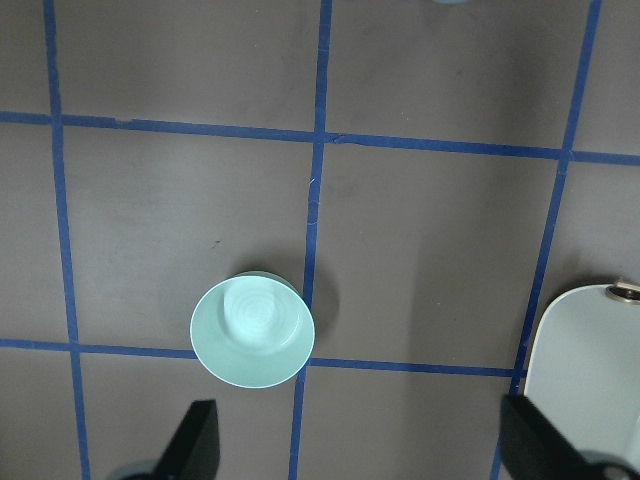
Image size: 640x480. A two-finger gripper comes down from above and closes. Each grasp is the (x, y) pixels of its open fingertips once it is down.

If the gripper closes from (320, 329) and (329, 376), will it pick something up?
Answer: No

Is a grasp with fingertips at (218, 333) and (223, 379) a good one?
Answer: No

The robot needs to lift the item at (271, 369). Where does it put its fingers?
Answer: [[174, 324], [238, 311]]

